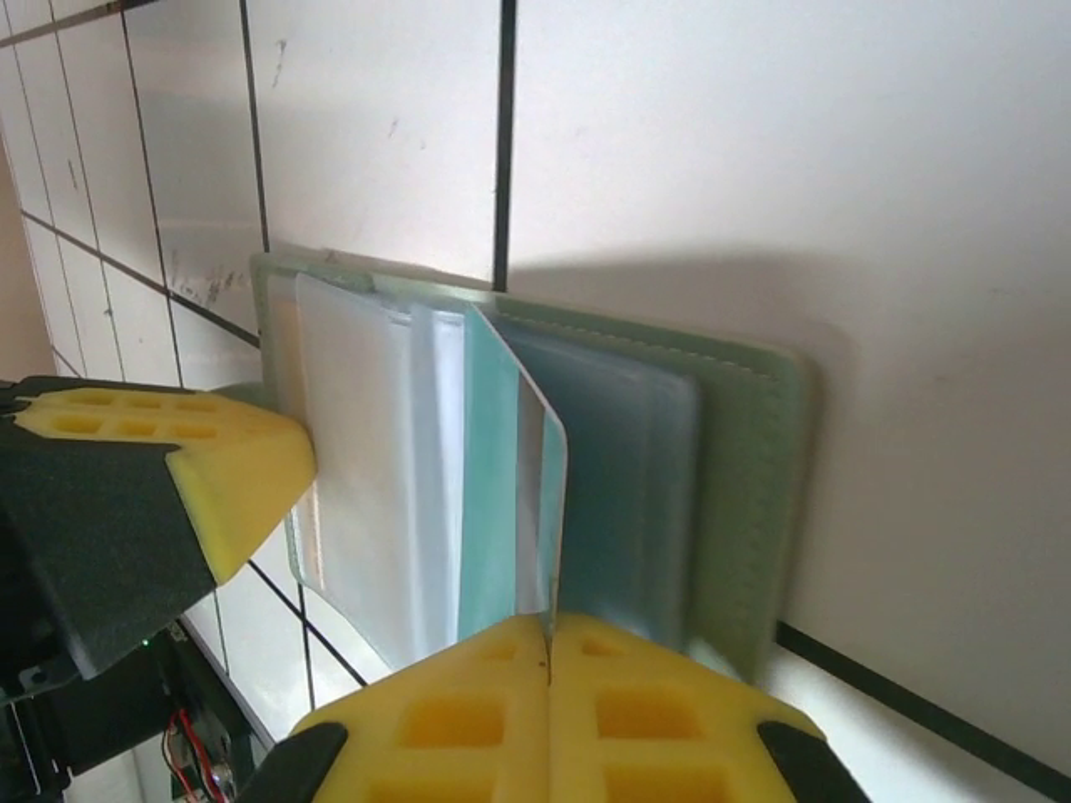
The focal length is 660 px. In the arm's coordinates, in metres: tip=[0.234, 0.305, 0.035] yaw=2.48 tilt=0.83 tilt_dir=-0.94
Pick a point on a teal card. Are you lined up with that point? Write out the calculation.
Teal card: at (499, 485)
Where the gripper would land, going straight down: (628, 604)
Error right in the image: about -0.028 m
Error up in the image: about 0.012 m
Image right, in the arm's axes = (cos(yaw), sin(yaw)) = (cos(2.48), sin(2.48)) = (-0.789, 0.614)
Image up, in the arm's axes = (-sin(yaw), cos(yaw)) = (-0.614, -0.789)
Move = error right * image right + error up * image up = -0.028 * (-0.789, 0.614) + 0.012 * (-0.614, -0.789) = (0.015, -0.027) m
Target = tip + move = (0.234, 0.305) + (0.015, -0.027) = (0.249, 0.278) m
Distance to move = sqrt(0.015^2 + (-0.027)^2) = 0.031 m
Lined up (within 0.02 m)? 0.031 >= 0.02, so no
